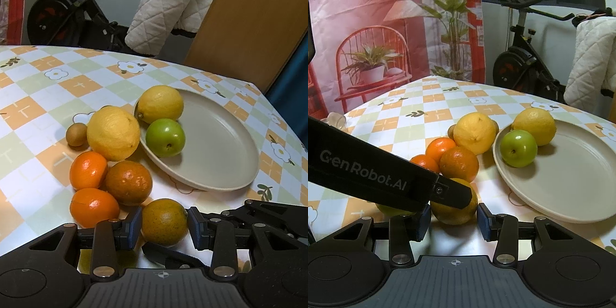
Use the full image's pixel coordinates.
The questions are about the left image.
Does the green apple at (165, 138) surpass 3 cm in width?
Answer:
Yep
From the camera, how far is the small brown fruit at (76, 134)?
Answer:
20.8 cm
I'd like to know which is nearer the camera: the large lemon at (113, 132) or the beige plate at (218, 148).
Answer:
The large lemon
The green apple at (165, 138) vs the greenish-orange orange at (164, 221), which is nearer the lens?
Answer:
The greenish-orange orange
